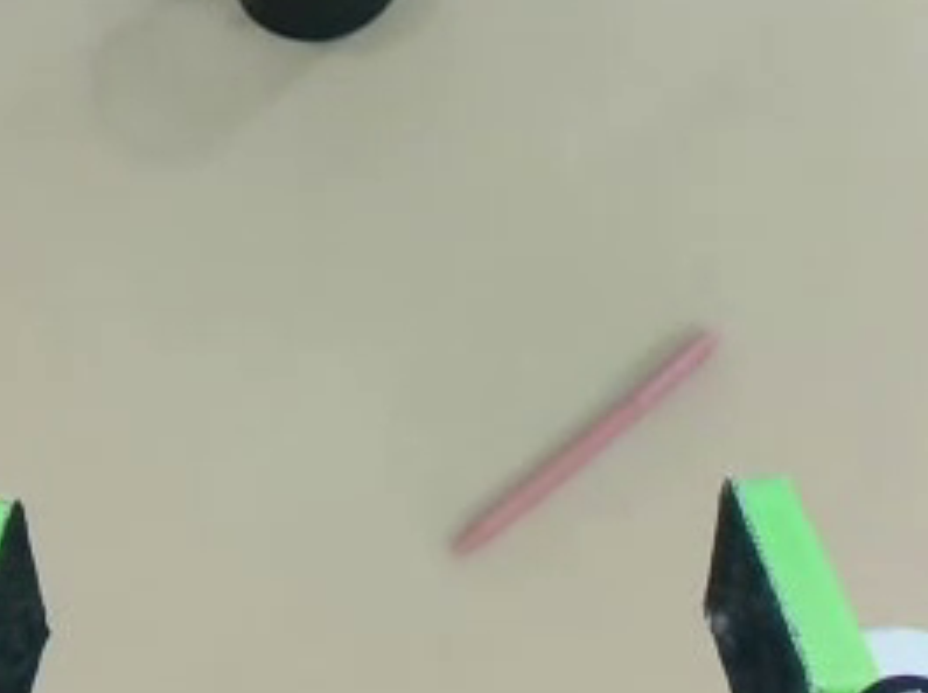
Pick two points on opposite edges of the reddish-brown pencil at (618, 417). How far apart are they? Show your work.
Real size ≈ 14.3 cm
Endpoints: (455, 553), (716, 336)
Size in pixels = √((716 − 455)² + (553 − 336)²) = 339 px
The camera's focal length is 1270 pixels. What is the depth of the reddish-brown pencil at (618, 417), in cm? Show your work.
Depth = focal length × real size / size in pixels = 1270 × 14.3 / 339 = 53.6 cm
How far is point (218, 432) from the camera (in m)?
0.533
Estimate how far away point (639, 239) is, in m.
0.547
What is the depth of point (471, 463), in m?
0.519
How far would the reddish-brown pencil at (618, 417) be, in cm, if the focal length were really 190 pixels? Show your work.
Depth = focal length × real size / size in pixels = 190 × 14.3 / 339 = 8.0 cm
